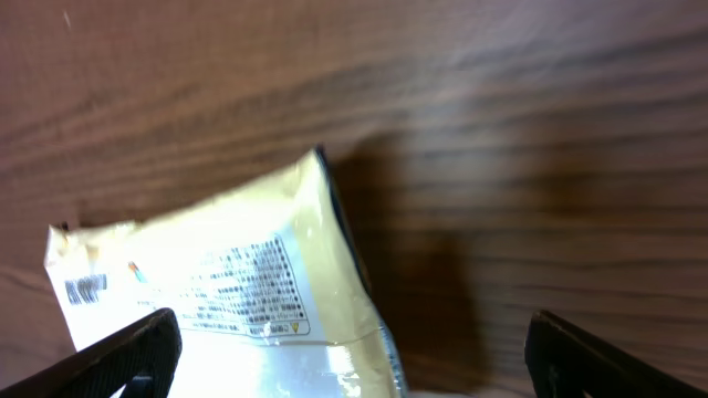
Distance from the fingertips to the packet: 6 centimeters.
